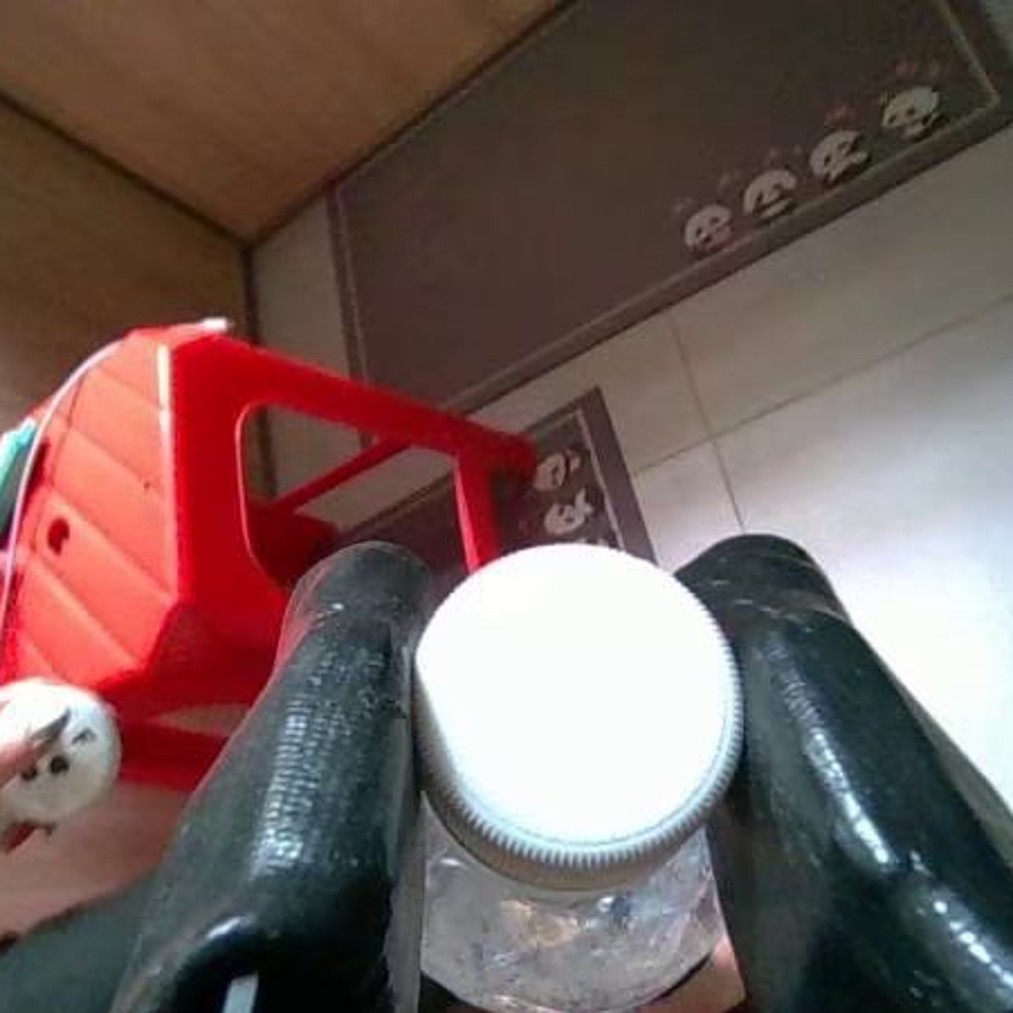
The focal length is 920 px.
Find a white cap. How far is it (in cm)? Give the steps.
Location: (580, 697)
Endpoints: (578, 546), (578, 888)
Apparent span = 888 − 546 = 342 px
True span ≈ 2.9 cm
Depth = focal length × true span ÷ apparent span = 920 × 2.9 ÷ 342 = 7.8 cm
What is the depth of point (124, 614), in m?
0.64
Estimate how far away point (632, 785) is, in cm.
7.0
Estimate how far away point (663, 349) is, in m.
0.99
